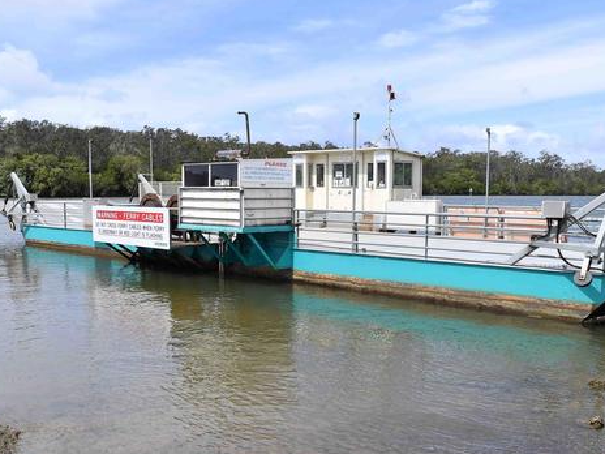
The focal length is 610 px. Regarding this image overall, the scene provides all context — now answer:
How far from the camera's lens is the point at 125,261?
21.5m

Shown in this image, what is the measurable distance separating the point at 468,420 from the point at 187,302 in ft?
29.1

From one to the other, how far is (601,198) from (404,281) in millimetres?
4599

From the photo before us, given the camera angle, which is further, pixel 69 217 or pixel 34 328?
pixel 69 217

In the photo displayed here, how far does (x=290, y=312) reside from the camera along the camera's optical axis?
12886 millimetres

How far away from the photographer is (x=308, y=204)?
19423 mm

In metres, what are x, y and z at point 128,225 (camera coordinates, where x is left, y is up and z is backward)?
(5.09, 0.06, -18.34)

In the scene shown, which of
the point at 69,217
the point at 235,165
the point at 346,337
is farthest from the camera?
the point at 69,217

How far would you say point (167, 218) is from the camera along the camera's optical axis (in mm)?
16894

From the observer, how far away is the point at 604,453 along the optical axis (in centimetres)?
579

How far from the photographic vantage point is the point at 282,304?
13.7 m

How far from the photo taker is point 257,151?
2582 inches

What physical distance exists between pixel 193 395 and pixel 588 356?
5989mm

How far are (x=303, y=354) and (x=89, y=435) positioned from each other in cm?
383

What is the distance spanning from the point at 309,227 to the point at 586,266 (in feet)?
24.3

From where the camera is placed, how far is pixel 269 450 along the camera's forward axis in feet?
20.1

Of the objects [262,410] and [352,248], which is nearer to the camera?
[262,410]

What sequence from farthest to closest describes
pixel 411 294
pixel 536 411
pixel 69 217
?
pixel 69 217
pixel 411 294
pixel 536 411

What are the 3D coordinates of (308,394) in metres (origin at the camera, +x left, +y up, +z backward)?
(-0.08, -2.13, -7.78)

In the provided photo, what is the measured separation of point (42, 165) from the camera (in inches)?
3172

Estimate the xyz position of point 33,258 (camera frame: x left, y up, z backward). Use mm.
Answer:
(9883, -1174, -23247)

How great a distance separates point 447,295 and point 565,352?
374 centimetres

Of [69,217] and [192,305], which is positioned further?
[69,217]
